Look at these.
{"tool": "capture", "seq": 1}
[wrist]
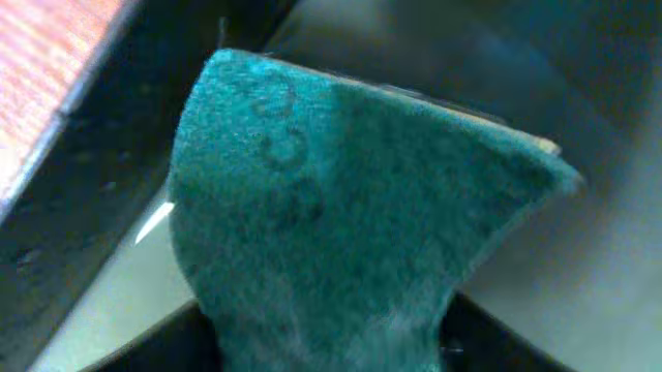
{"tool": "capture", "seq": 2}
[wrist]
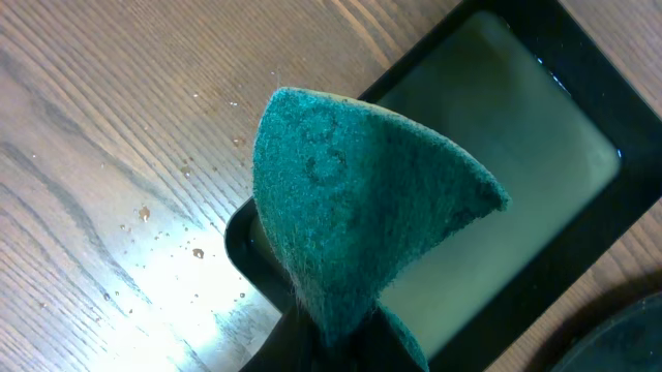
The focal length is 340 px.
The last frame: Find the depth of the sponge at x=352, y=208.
Maybe 7.0 centimeters.
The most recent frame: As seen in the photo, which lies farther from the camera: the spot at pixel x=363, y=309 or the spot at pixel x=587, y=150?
My answer is the spot at pixel x=587, y=150.
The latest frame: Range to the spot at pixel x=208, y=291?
Approximately 24.8 centimeters.
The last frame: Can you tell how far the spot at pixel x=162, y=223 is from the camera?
Roughly 24.5 centimeters.
